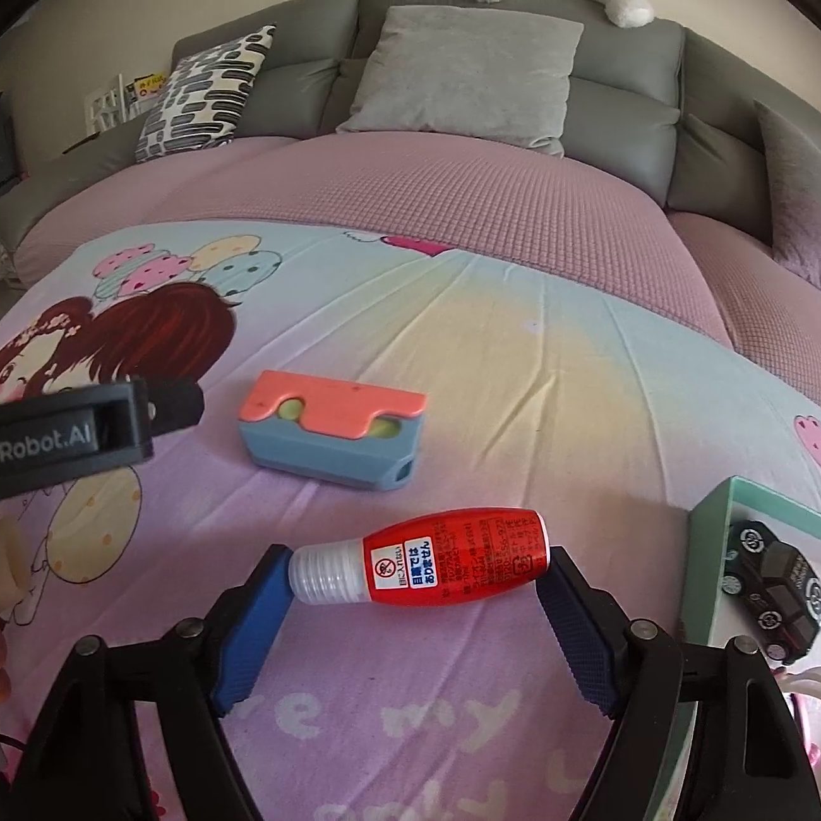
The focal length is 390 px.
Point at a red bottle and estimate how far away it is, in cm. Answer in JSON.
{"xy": [450, 559], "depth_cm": 10.2}
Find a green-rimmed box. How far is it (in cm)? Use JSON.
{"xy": [715, 525], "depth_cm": 10.8}
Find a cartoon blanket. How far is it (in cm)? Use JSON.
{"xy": [532, 392], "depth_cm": 16.9}
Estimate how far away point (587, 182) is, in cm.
41.5
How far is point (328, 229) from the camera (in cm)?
27.5
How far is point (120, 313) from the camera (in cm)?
20.3
